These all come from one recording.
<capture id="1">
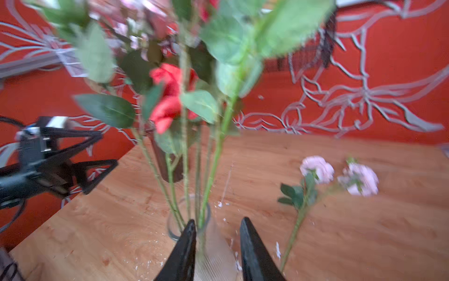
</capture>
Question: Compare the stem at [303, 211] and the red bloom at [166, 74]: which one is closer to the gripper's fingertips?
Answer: red bloom

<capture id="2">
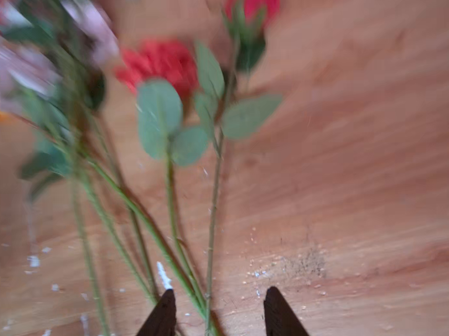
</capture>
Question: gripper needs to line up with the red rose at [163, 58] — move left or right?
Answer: left

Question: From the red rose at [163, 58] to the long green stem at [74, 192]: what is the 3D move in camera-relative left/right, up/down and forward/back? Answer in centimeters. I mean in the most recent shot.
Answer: 12.2 to the left; 12.7 down; 5.2 forward

